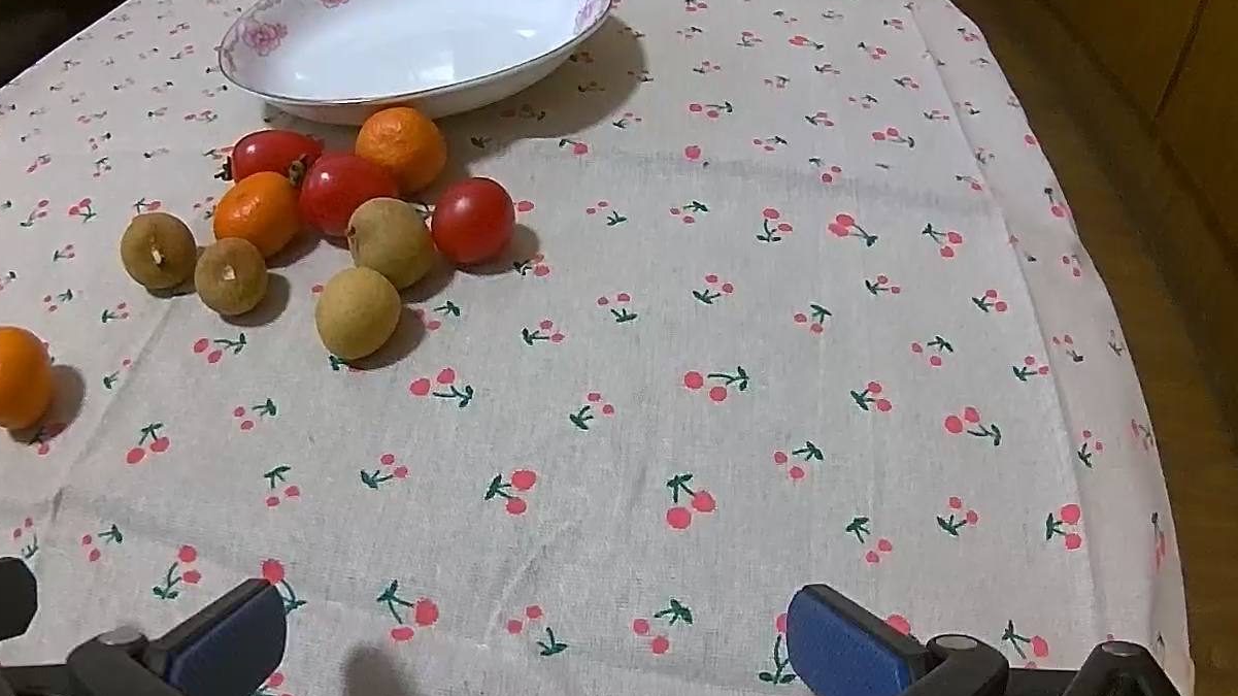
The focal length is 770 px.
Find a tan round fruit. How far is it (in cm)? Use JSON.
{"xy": [360, 306], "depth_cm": 22.3}
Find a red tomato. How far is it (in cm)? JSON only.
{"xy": [474, 218], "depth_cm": 24.3}
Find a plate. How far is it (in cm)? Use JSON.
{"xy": [445, 27], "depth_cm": 36.0}
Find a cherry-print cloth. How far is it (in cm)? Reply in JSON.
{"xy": [795, 325], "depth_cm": 23.4}
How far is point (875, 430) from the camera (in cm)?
20.9
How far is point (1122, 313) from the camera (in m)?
0.60
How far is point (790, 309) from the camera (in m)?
0.24
